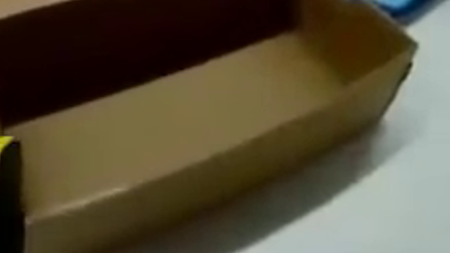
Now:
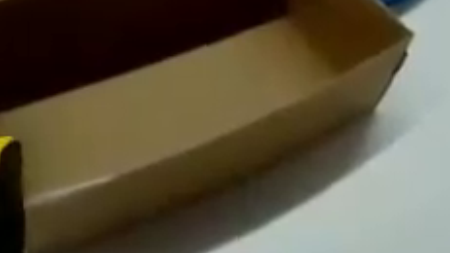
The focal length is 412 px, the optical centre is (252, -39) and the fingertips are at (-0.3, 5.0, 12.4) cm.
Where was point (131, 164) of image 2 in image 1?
[145, 175]
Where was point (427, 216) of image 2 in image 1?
[431, 225]
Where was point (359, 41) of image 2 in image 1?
[365, 53]
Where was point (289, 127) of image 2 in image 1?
[298, 138]
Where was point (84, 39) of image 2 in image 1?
[96, 53]
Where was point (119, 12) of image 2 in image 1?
[131, 27]
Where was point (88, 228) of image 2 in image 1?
[103, 238]
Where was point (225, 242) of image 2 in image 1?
[234, 252]
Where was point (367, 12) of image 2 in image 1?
[373, 24]
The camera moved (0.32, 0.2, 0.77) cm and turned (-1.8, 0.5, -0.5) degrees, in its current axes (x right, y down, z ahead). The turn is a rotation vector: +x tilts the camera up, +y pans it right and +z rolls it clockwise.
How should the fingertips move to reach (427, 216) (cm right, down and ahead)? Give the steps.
Match in image 1: (431, 225)
Lens distortion: too large to triangulate
Estimated depth ~ 23.4 cm
Right of the camera ~ 12.5 cm
Down from the camera ~ 18.3 cm
Offset = (right, down, depth) - fingertips = (12.5, 18.3, 23.4) - (-0.3, 5.0, 12.4) = (12.8, 13.3, 11.0) cm
Between the fingers? no
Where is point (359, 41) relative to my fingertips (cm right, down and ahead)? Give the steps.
Match in image 1: (365, 53)
Lens distortion: small
Corrected for the turn = (365, 53) rotated by (1.8, -0.5, 0.5) degrees = (360, 40)
Disparity in x = 360 - 359 = 1 px, too small to triangulate
Estimated depth ~ 31.3 cm
Right of the camera ~ 8.4 cm
Down from the camera ~ 6.3 cm
Offset = (right, down, depth) - fingertips = (8.4, 6.3, 31.3) - (-0.3, 5.0, 12.4) = (8.7, 1.3, 18.9) cm
Between the fingers? no
